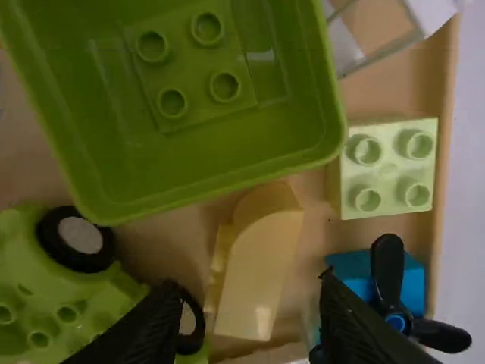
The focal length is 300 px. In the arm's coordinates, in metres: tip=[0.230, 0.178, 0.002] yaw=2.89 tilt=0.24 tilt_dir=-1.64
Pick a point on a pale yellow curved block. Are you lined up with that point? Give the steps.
Pale yellow curved block: pixel (259, 274)
Where the gripper would land: (250, 292)
Error right in the picture ≈ 0.002 m
Error up in the picture ≈ 0.007 m
Picture right, in the arm's axes = (cos(yaw), sin(yaw)) = (cos(2.89), sin(2.89)) = (-0.969, 0.249)
Picture up, in the arm's axes = (-sin(yaw), cos(yaw)) = (-0.249, -0.969)
Move = error right × picture right + error up × picture up = 0.002 × (-0.969, 0.249) + 0.007 × (-0.249, -0.969) = (-0.004, -0.006) m
Target = tip + move = (0.230, 0.178) + (-0.004, -0.006) = (0.226, 0.172) m
Length of the move = √((-0.004)² + (-0.006)²) = 0.007 m
Lined up (within 0.02 m)? 0.007 < 0.02, so yes
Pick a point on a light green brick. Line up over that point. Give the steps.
Light green brick: pixel (389, 167)
Where the gripper would land: (250, 292)
Error right in the picture ≈ 0.045 m
Error up in the picture ≈ 0.038 m
Picture right, in the arm's axes = (cos(yaw), sin(yaw)) = (cos(2.89), sin(2.89)) = (-0.969, 0.249)
Picture up, in the arm's axes = (-sin(yaw), cos(yaw)) = (-0.249, -0.969)
Move = error right × picture right + error up × picture up = 0.045 × (-0.969, 0.249) + 0.038 × (-0.249, -0.969) = (-0.053, -0.026) m
Target = tip + move = (0.230, 0.178) + (-0.053, -0.026) = (0.177, 0.152) m
Length of the move = √((-0.053)² + (-0.026)²) = 0.059 m
Already lined up (within 0.02 m)? 0.059 ≥ 0.02, so no
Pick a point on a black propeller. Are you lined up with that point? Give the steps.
Black propeller: pixel (389, 288)
Where the gripper would land: (250, 292)
Error right in the picture ≈ 0.048 m
Error up in the picture ≈ -0.004 m
Picture right, in the arm's axes = (cos(yaw), sin(yaw)) = (cos(2.89), sin(2.89)) = (-0.969, 0.249)
Picture up, in the arm's axes = (-sin(yaw), cos(yaw)) = (-0.249, -0.969)
Move = error right × picture right + error up × picture up = 0.048 × (-0.969, 0.249) + (-0.004) × (-0.249, -0.969) = (-0.046, 0.016) m
Target = tip + move = (0.230, 0.178) + (-0.046, 0.016) = (0.184, 0.194) m
Length of the move = √((-0.046)² + 0.016²) = 0.049 m
Lined up (within 0.02 m)? 0.049 ≥ 0.02, so no
